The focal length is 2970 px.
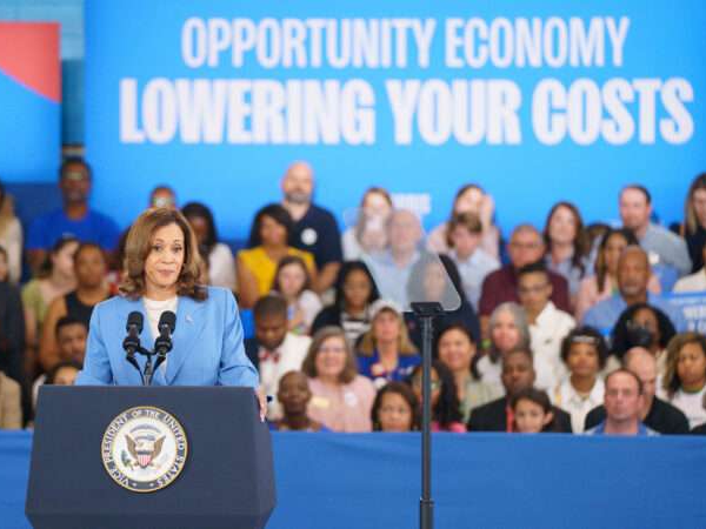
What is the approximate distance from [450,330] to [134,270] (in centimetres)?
680

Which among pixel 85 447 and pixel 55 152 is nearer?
pixel 85 447

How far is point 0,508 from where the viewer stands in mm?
9702

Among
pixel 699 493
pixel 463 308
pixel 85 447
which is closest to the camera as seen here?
pixel 85 447

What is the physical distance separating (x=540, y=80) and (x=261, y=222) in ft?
7.33

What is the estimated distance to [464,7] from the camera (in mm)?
16793

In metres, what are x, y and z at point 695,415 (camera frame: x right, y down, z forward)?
(1.56, 0.69, 13.56)

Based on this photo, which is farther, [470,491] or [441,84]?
[441,84]

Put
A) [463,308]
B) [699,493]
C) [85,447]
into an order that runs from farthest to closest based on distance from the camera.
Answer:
[463,308]
[699,493]
[85,447]

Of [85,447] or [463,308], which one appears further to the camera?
[463,308]

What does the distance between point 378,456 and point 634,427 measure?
11.2 ft

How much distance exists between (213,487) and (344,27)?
10561 mm

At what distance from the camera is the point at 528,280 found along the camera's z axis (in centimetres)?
1482

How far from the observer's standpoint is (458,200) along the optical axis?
16.0 metres

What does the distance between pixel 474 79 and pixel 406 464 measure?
7.31 metres

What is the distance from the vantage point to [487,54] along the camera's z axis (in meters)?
16.8

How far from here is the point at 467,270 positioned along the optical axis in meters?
15.4

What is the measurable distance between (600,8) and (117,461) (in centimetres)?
1062

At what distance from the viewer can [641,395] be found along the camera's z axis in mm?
13209

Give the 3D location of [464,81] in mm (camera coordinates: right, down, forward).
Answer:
(628, -1034, 16809)

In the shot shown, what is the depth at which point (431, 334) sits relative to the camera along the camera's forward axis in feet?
27.5

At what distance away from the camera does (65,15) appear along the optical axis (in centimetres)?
1835

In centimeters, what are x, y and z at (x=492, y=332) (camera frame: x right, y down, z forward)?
(67, 32, 1426)
